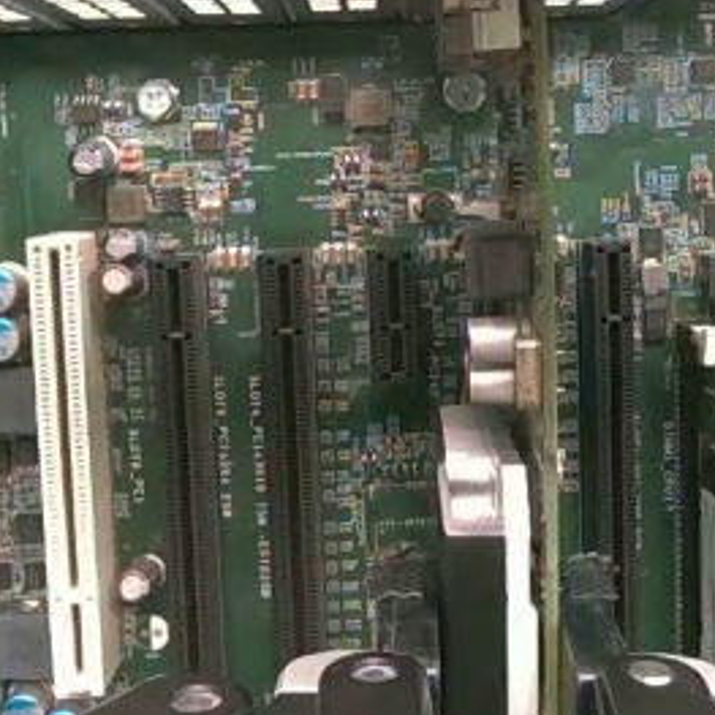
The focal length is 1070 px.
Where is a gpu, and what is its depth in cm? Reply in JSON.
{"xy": [474, 670], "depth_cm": 13.6}
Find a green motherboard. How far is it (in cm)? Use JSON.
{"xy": [322, 126], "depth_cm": 20.6}
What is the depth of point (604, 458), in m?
0.21
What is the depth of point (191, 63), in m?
0.20
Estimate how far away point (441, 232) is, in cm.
20.9
